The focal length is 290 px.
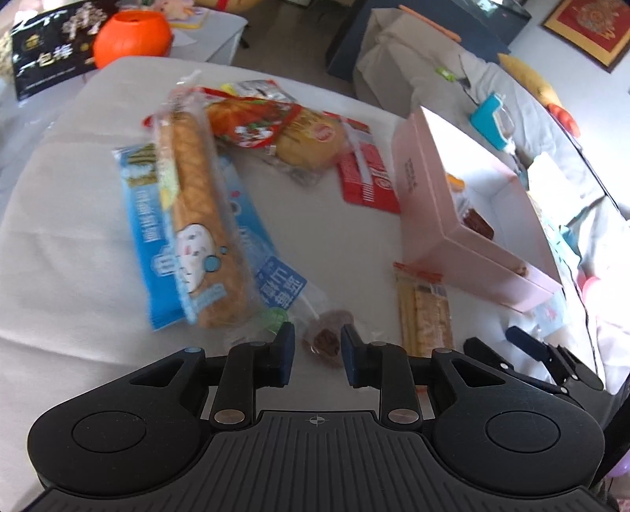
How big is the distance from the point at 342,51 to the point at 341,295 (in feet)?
6.194

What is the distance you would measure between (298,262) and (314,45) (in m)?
2.396

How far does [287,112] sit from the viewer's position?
0.241 meters

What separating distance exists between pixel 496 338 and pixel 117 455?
31.6 cm

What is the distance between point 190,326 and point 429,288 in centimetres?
17.6

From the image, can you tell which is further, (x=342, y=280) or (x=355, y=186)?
(x=355, y=186)

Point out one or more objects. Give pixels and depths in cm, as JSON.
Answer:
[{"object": "small brown snack packet", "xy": [324, 340], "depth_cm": 17.4}]

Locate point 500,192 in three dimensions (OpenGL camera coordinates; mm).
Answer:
(286, 106, -385)

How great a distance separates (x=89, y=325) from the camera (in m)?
0.126

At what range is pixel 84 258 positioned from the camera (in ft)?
0.463

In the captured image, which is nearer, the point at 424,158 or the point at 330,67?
the point at 424,158

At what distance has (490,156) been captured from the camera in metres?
0.340

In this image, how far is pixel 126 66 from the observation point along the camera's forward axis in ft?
0.787

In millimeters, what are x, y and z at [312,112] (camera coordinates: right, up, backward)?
(-3, 138, -252)

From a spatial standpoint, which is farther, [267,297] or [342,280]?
[342,280]

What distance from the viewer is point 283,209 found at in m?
0.224

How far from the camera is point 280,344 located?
0.104 meters

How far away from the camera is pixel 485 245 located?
21.0 cm
